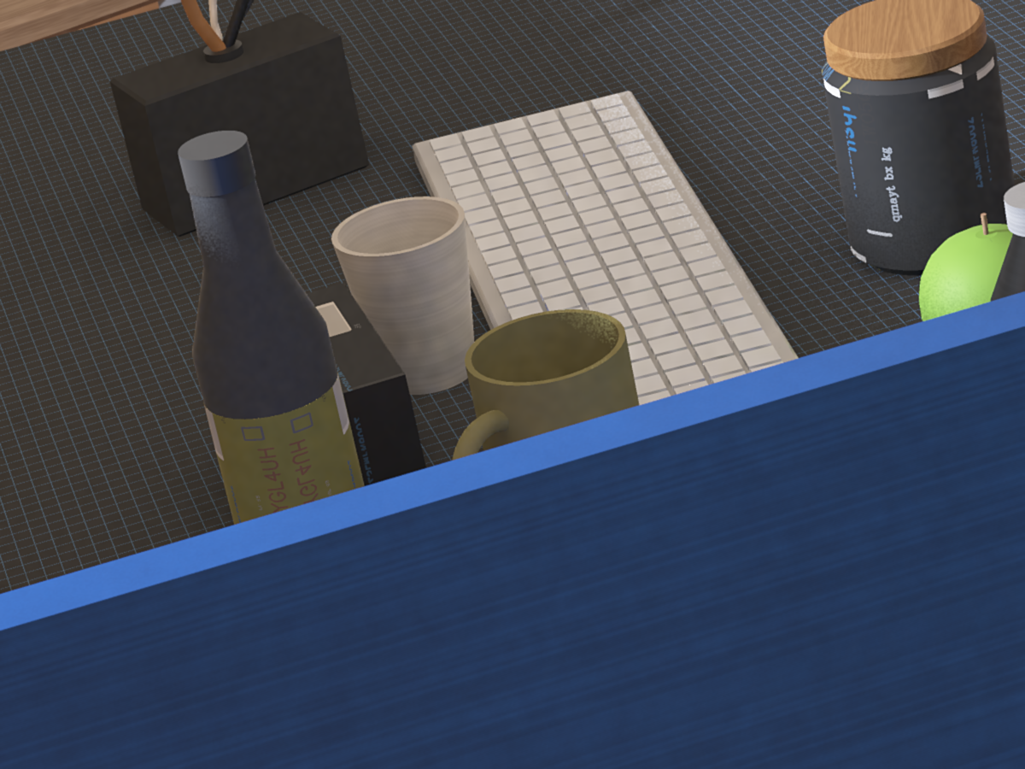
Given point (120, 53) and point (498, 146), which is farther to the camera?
point (120, 53)

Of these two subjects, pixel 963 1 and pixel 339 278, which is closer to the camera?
pixel 963 1

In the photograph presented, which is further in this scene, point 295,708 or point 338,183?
point 338,183

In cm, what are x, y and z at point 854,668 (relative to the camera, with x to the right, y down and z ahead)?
(9.7, 8.0, 104.1)

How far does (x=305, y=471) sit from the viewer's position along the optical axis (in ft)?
5.240

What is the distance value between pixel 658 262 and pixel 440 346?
0.437 ft

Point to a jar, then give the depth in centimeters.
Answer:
(915, 127), 181.0 centimeters

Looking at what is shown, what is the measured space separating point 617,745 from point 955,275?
72.5 centimetres

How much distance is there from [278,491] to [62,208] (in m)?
0.588

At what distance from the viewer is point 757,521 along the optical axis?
1014mm

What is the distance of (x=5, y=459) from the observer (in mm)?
1862

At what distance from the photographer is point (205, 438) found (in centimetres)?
184.0

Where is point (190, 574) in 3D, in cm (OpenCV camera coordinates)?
(-8.5, 5.0, 97.4)

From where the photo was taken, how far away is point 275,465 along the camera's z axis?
1.594 metres

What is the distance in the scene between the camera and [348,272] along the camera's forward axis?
5.959 feet

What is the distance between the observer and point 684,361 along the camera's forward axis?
1.779 meters

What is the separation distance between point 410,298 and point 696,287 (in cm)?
15.2

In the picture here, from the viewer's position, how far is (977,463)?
102.6cm

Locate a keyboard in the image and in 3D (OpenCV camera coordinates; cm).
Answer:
(603, 240), at (4.8, -7.5, 192.2)
